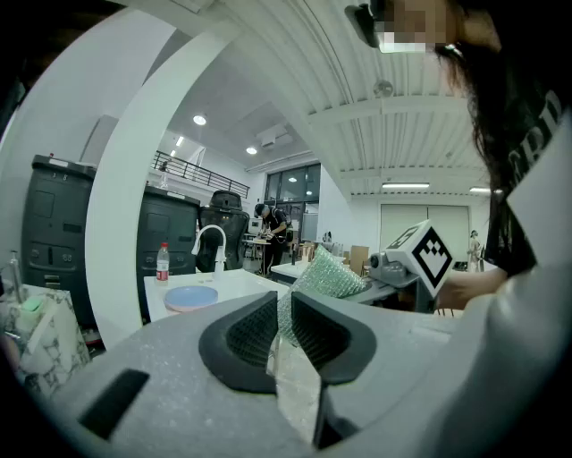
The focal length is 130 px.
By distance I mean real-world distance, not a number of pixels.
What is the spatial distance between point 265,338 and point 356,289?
0.121 m

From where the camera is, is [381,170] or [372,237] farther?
[372,237]

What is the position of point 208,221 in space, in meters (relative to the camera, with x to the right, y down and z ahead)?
(-0.770, -0.059, 1.216)

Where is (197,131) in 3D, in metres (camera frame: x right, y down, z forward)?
(-3.713, -3.981, 4.320)

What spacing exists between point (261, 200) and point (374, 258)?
760.1cm

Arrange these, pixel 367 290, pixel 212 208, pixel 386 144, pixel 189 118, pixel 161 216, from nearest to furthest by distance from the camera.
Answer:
pixel 367 290, pixel 161 216, pixel 212 208, pixel 386 144, pixel 189 118

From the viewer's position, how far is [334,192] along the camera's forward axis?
17.089 feet

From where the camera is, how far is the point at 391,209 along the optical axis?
428.4cm

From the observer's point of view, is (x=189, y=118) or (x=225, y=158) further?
(x=225, y=158)

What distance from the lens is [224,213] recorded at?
4.115 feet

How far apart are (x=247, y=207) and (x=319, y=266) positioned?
753.1 cm

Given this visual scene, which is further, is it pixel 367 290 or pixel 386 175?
pixel 386 175

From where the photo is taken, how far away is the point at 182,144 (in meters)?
4.352

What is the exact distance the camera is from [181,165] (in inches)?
177.05

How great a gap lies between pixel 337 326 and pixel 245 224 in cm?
144.7

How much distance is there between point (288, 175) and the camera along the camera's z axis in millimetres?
6995

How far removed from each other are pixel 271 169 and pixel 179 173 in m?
4.502

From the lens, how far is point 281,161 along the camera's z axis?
654.3 cm

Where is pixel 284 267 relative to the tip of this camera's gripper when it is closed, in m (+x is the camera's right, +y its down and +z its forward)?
(-0.035, 0.396, 1.346)

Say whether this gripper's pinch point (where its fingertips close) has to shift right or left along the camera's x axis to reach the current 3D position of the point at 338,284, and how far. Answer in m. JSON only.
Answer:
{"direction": "right", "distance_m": 0.054}

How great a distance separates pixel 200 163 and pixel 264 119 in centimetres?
335.0

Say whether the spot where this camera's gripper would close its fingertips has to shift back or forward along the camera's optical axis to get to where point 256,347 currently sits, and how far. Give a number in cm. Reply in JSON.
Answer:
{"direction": "back", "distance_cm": 3.8}

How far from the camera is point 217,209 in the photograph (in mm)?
1212

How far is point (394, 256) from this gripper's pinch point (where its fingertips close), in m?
0.129

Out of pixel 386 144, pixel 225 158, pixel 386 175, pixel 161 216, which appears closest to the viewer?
pixel 161 216

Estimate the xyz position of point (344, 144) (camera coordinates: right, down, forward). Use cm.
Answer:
(109.5, -158.5, 222.9)

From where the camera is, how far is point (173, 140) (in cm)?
398.9
